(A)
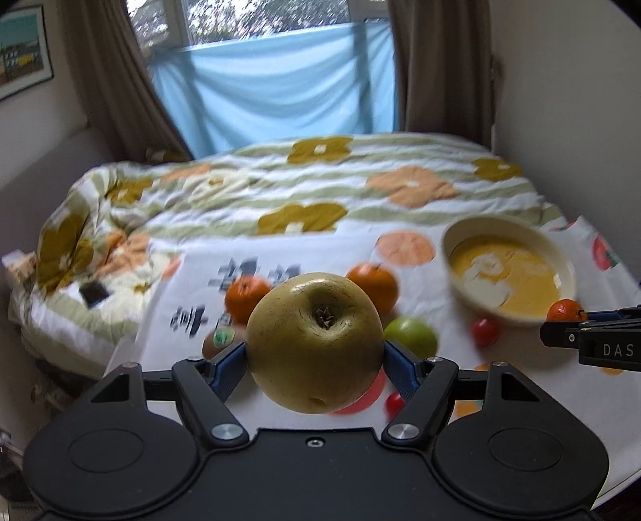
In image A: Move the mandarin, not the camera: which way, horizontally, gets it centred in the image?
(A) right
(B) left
(B) left
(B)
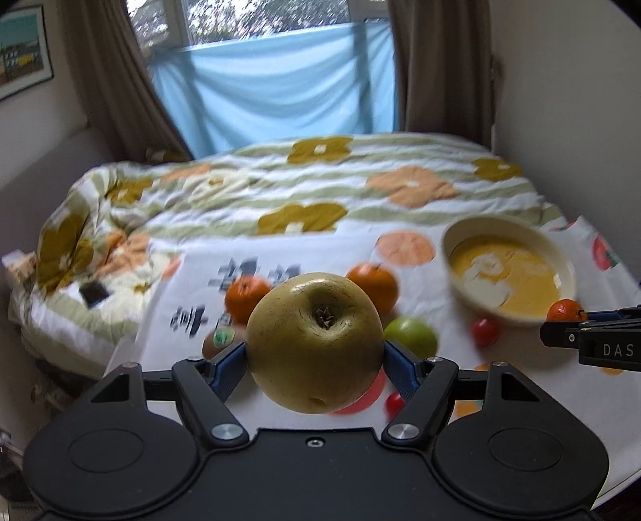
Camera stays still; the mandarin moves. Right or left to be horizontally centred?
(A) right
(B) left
(B) left
